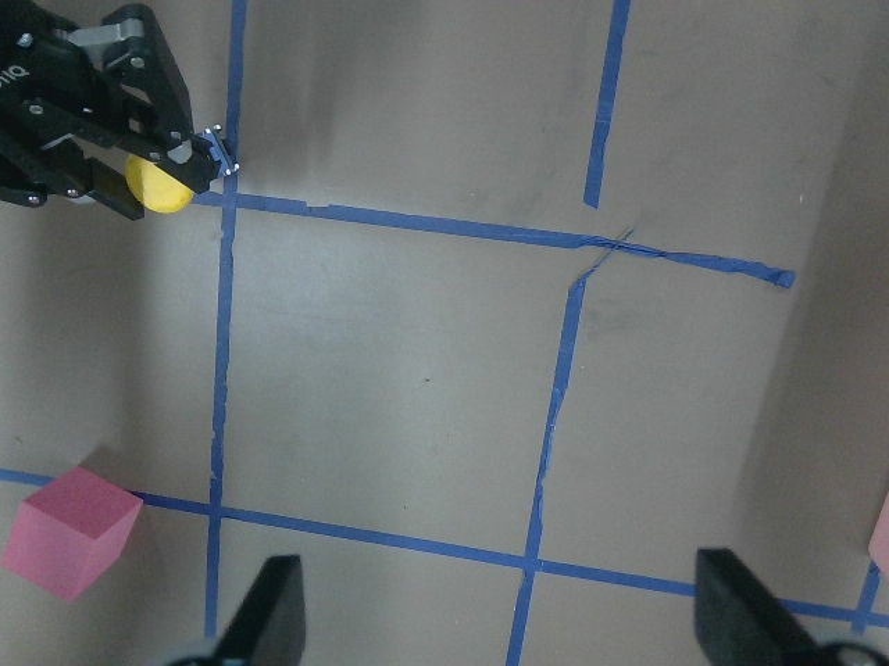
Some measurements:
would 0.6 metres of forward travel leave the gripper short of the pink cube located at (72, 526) no
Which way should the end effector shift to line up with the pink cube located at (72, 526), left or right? left
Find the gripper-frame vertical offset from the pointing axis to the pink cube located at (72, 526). down by 0.104 metres
